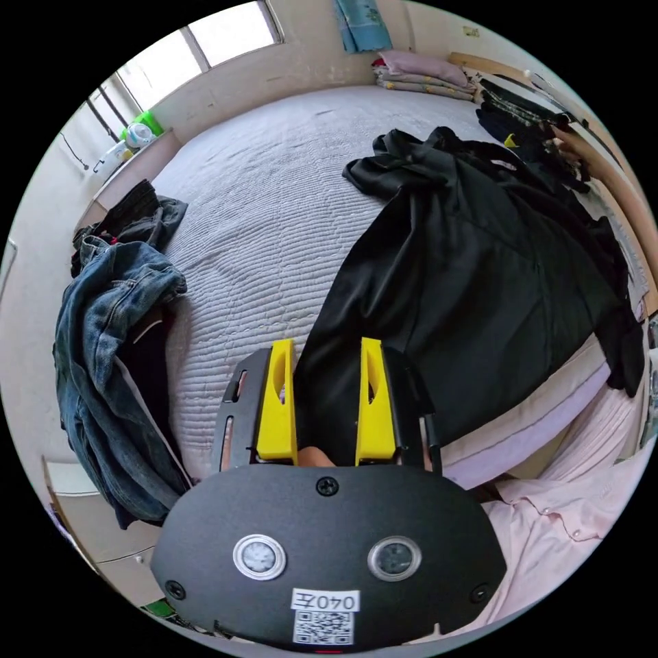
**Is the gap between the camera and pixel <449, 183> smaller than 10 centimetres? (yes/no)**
no

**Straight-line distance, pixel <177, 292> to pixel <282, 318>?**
19.1 centimetres

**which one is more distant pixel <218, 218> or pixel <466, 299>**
pixel <218, 218>

